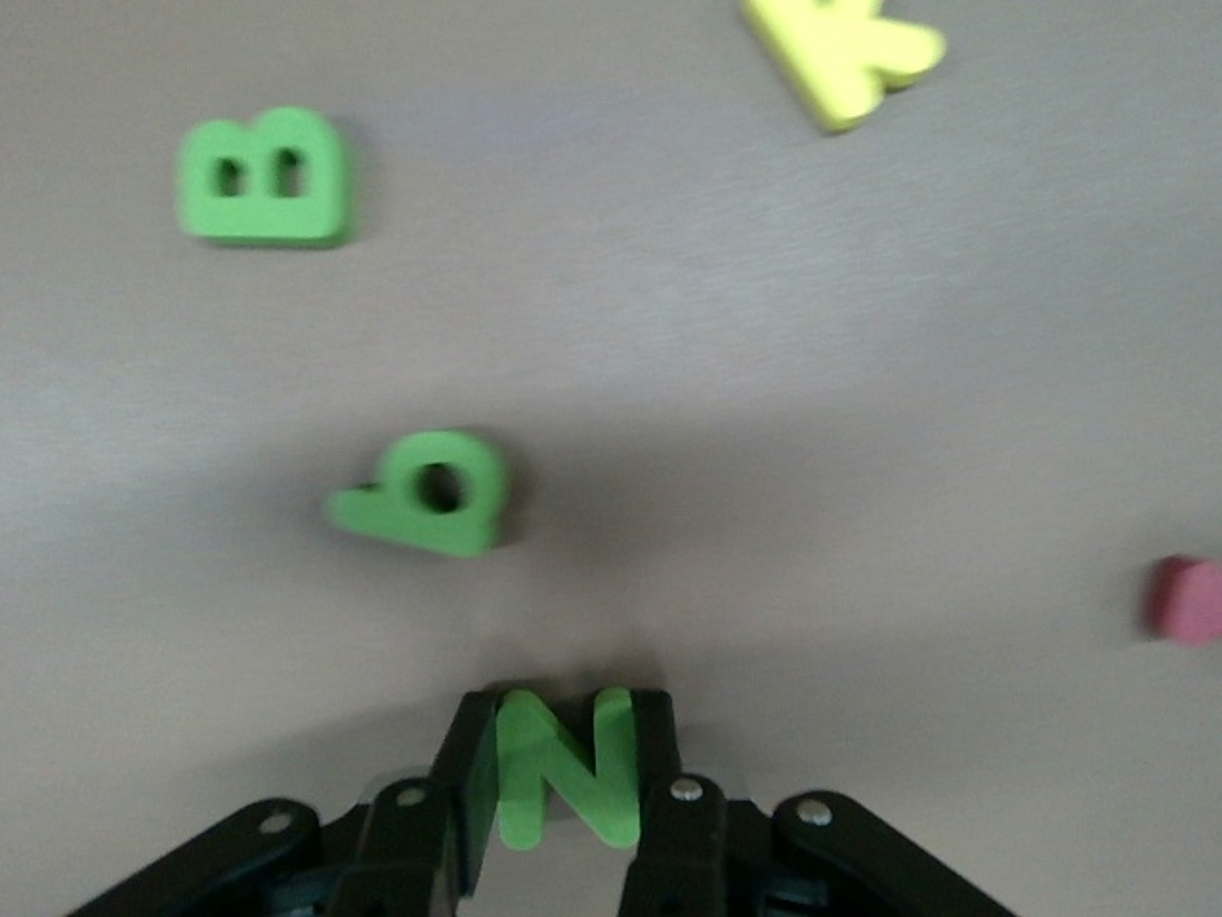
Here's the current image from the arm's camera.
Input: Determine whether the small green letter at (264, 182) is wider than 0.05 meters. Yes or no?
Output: No
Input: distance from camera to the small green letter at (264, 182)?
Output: 0.141 meters
